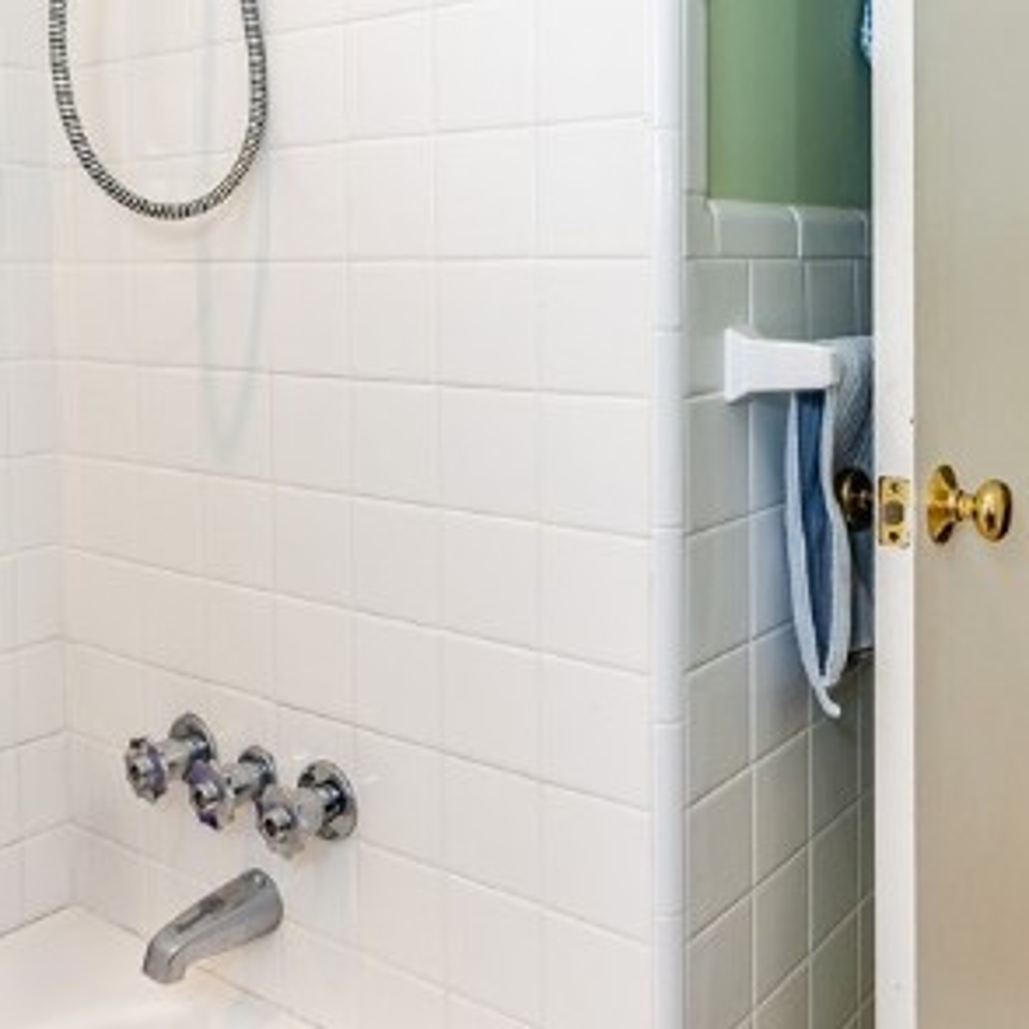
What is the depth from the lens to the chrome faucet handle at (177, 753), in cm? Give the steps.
Edge pixels: (127, 782), (215, 739)
True size across the view ≈ 10.3 cm
Apparent size = √((215 - 127)² + (782 - 739)²) = 98 px
Focal length ≈ 1200 px
Distance from the camera = focal length × true size / apparent size = 1200 × 10.3 / 98 = 126.1 cm
